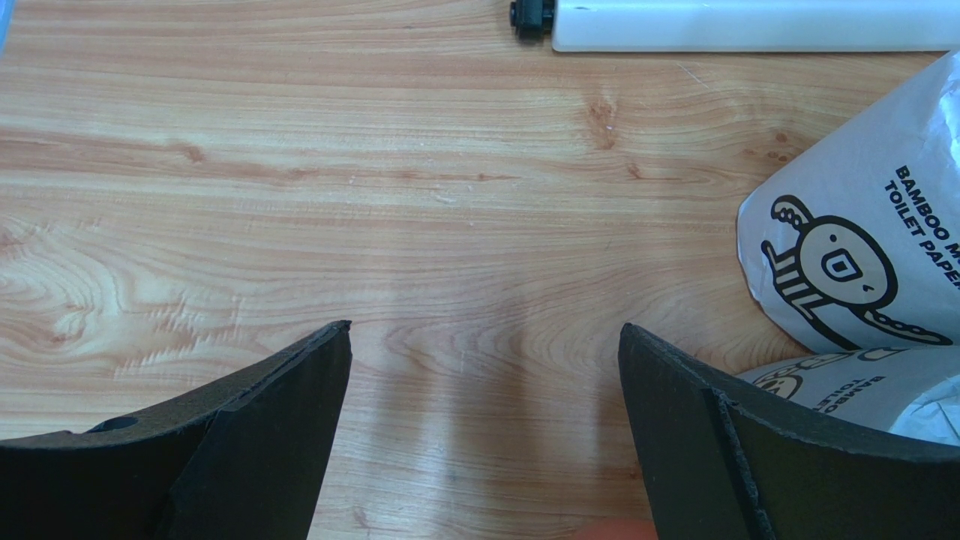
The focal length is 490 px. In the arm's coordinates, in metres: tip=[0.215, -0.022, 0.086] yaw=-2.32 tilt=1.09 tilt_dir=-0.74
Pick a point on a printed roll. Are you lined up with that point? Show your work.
Printed roll: pixel (848, 223)
Spot straight below the gripper: (488, 351)
Offset right in the image ≈ 0.122 m
Offset up in the image ≈ 0.039 m
Image right, in the arm's axes = (cos(yaw), sin(yaw)) = (cos(-2.32), sin(-2.32)) = (-0.681, -0.732)
Image up, in the arm's axes = (-sin(yaw), cos(yaw)) = (0.732, -0.681)
Move = offset right · image right + offset up · image up = 0.122 · (-0.681, -0.732) + 0.039 · (0.732, -0.681) = (-0.055, -0.116) m
New position = tip + move = (0.215, -0.022) + (-0.055, -0.116) = (0.160, -0.138) m
Distance to move = √((-0.055)² + (-0.116)²) = 0.128 m
Lined up (within 0.02 m)? 0.128 ≥ 0.02, so no
